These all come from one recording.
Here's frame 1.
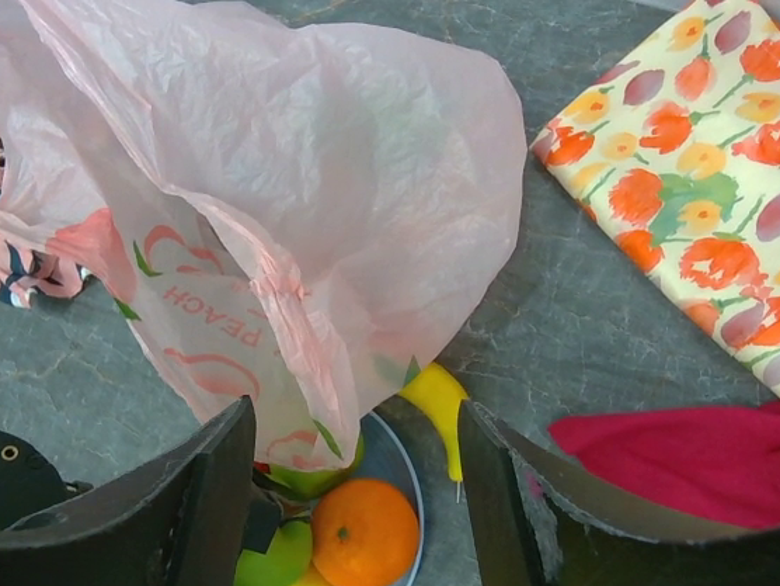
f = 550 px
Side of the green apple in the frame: left.
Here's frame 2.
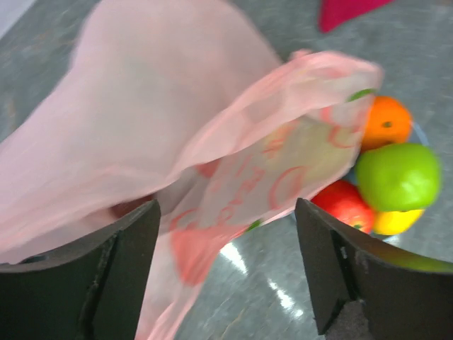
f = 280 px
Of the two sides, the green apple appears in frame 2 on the right.
